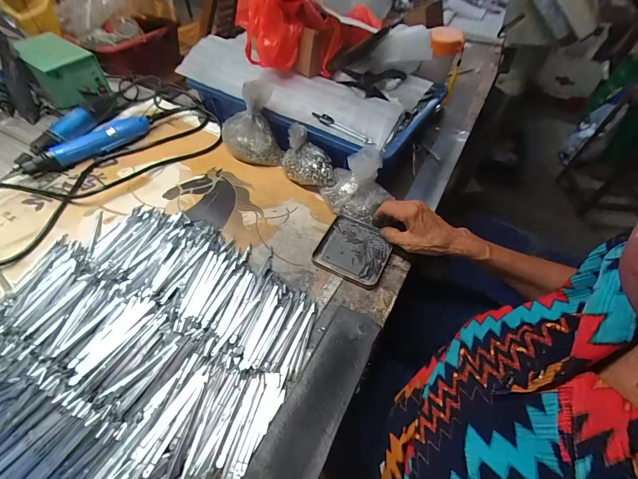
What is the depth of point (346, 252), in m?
0.438
